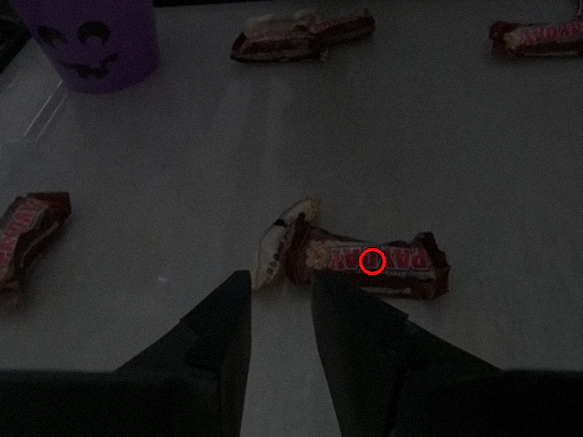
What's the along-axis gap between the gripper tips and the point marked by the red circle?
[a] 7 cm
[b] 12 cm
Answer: [b]
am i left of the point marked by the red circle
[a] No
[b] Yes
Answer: [b]
